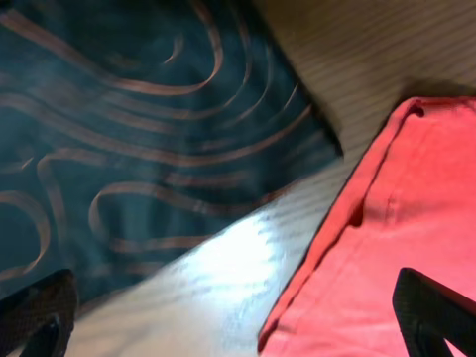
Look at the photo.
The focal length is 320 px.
Operator: How far left/right must the TCP travel to sit in line with the cloth near (x=441, y=209)?
Robot: 0.112 meters right
Operator: How far in front of the tool tip does the cloth near (x=441, y=209) sit along the gripper's axis, ignoring sideways offset?
Robot: 0.078 meters
